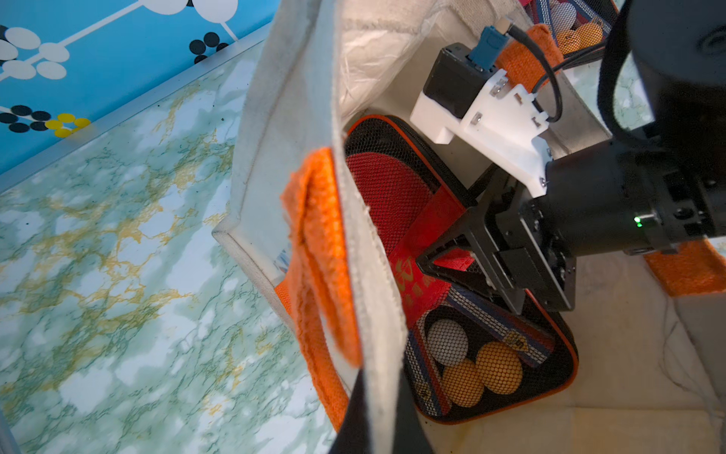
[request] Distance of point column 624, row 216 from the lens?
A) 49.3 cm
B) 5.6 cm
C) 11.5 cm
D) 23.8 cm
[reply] C) 11.5 cm
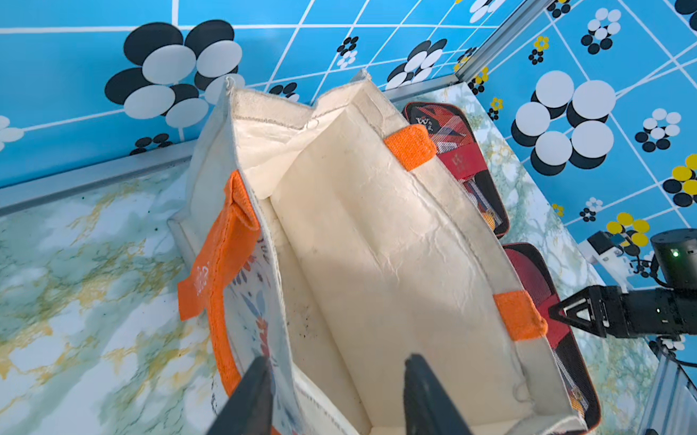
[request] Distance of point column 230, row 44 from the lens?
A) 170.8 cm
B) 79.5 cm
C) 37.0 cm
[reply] C) 37.0 cm
